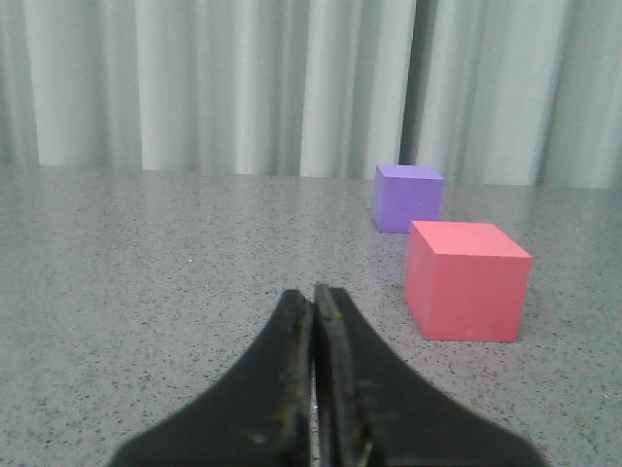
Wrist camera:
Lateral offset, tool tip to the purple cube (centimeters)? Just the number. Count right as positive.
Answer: 10.0
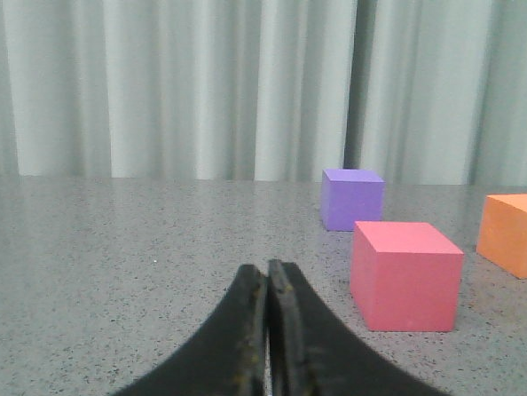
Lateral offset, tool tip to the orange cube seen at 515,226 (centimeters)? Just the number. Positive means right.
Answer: 23.0
